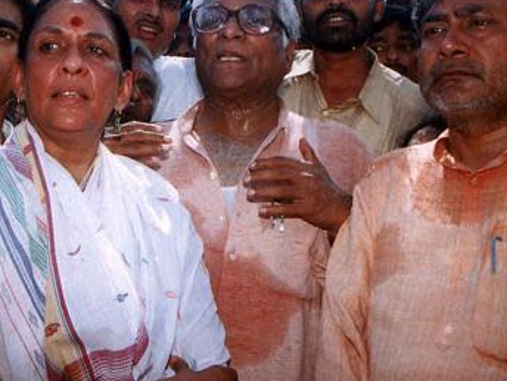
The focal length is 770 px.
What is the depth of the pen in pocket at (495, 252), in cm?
253.4
